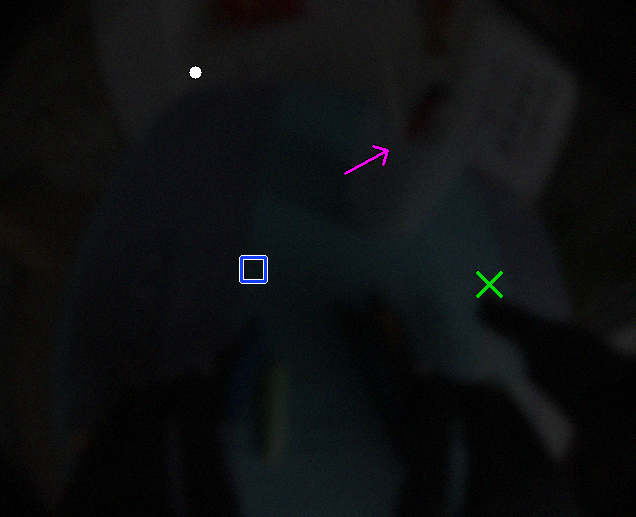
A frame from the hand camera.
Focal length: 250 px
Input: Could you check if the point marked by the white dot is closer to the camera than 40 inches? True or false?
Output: True
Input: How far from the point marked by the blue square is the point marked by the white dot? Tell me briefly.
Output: Just about 23.9 inches.
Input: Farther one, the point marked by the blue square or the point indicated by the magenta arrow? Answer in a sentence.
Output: That would be the point marked by the blue square.
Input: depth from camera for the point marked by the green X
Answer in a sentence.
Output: The camera is 7.6 inches from the point marked by the green X.
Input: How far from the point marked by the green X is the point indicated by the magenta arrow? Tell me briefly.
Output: Just about 6.5 inches.
